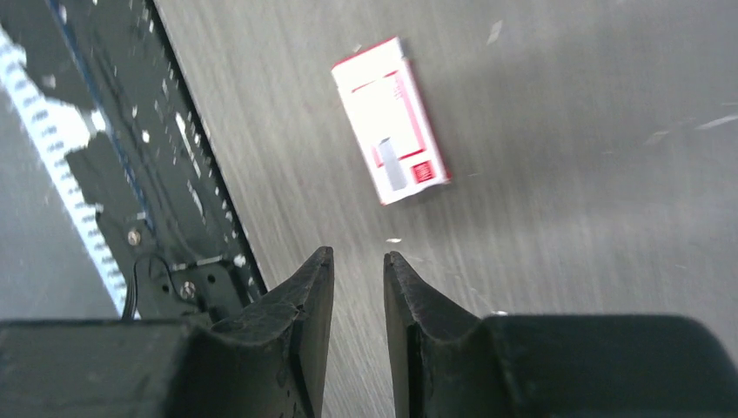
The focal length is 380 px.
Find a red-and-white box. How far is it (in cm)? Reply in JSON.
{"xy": [378, 91], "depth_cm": 19.1}
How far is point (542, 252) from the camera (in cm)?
21.2
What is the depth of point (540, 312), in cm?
22.3
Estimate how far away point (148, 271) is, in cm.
27.1
